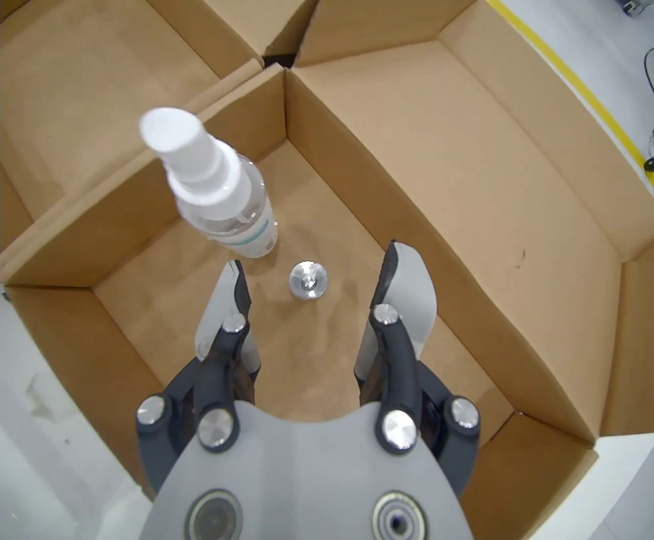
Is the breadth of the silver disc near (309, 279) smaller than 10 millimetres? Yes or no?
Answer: no
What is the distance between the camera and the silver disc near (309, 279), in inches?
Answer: roughly 7.8 inches
